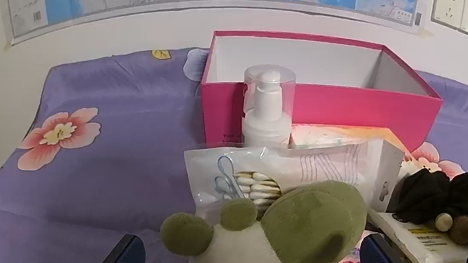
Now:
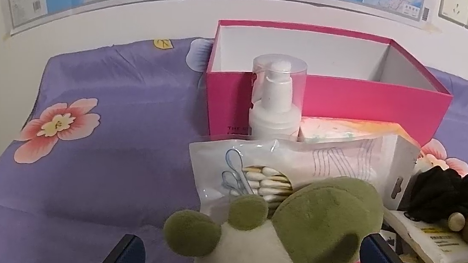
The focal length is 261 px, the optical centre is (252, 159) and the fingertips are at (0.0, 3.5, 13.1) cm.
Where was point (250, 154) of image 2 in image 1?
[241, 160]
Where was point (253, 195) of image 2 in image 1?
[244, 199]
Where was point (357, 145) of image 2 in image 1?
[343, 150]
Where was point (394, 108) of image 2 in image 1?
[385, 113]
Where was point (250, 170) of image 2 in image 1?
[241, 175]
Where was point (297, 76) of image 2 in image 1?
[287, 86]
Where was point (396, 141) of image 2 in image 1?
[382, 145]
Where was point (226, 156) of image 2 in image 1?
[218, 162]
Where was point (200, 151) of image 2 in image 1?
[194, 158]
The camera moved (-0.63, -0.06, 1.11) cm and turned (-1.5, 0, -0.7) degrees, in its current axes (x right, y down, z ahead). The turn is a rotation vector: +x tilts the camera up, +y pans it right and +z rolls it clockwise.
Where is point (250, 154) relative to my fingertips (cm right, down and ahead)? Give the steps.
Match in image 1: (241, 160)
Lens distortion: small
Corrected for the turn = (241, 160) rotated by (1.5, 0, 0.7) degrees = (241, 153)
Disparity in x = 241 − 250 = -9 px, too small to triangulate
Depth by eye ≈ 15.6 cm
Right of the camera = (x − centre x) × depth ÷ focal length = (250 − 252) × 15.6 ÷ 261 = -0.1 cm
Down from the camera = (y − centre y) × depth ÷ focal length = (154 − 159) × 15.6 ÷ 261 = -0.3 cm
From the fingertips = (right, down, depth) − fingertips = (-0.1, -0.3, 15.6) − (0.0, 3.5, 13.1) = (-0.1, -3.8, 2.5) cm
Between the fingers? no
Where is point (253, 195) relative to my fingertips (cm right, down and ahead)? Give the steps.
Match in image 1: (244, 199)
Lens distortion: small
Corrected for the turn = (244, 199) rotated by (1.5, 0, 0.7) degrees = (244, 192)
Disparity in x = 244 − 253 = -9 px, too small to triangulate
Depth by eye ≈ 14.5 cm
Right of the camera = (x − centre x) × depth ÷ focal length = (253 − 252) × 14.5 ÷ 261 = 0.1 cm
Down from the camera = (y − centre y) × depth ÷ focal length = (195 − 159) × 14.5 ÷ 261 = 2.0 cm
From the fingertips = (right, down, depth) − fingertips = (0.1, 2.0, 14.5) − (0.0, 3.5, 13.1) = (0.1, -1.5, 1.4) cm
Between the fingers? no
